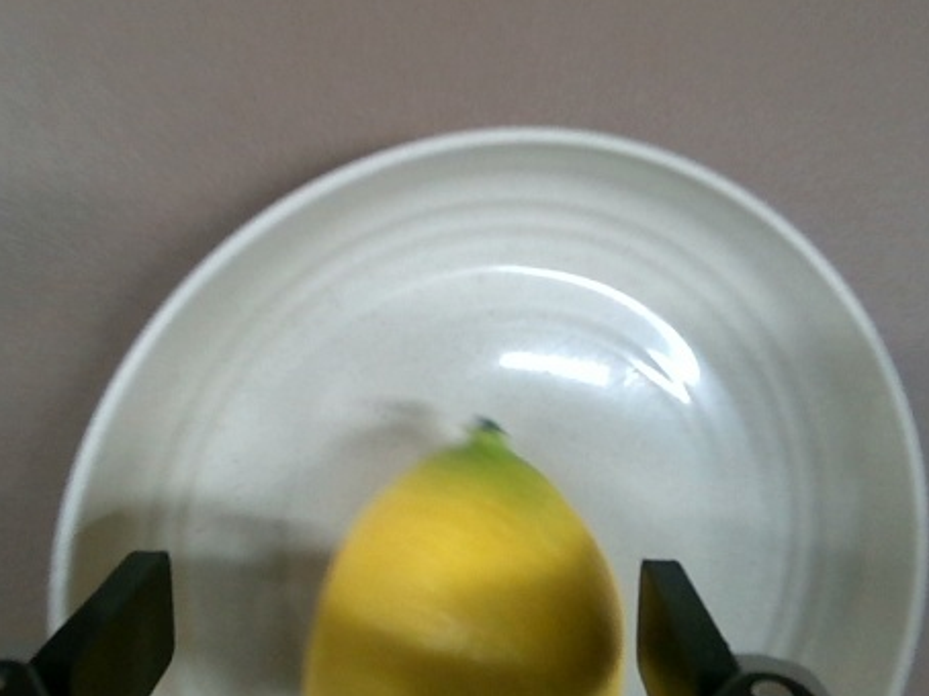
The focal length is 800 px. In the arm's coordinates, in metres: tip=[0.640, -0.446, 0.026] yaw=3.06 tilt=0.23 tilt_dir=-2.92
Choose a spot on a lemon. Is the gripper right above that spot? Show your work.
Lemon: at (469, 627)
Spot straight below the gripper: (406, 597)
Error right in the image ≈ 0.005 m
Error up in the image ≈ 0.006 m, ignoring height (the point only appears below the landing spot because of the viewpoint)
Image right, in the arm's axes = (cos(yaw), sin(yaw)) = (cos(3.06), sin(3.06)) = (-0.997, 0.082)
Image up, in the arm's axes = (-sin(yaw), cos(yaw)) = (-0.082, -0.997)
Move = error right * image right + error up * image up = 0.005 * (-0.997, 0.082) + 0.006 * (-0.082, -0.997) = (-0.005, -0.006) m
New position = tip + move = (0.640, -0.446) + (-0.005, -0.006) = (0.635, -0.452) m
Length of the move = sqrt((-0.005)^2 + (-0.006)^2) = 0.008 m
Lined up (within 0.02 m)? 0.008 < 0.02, so yes
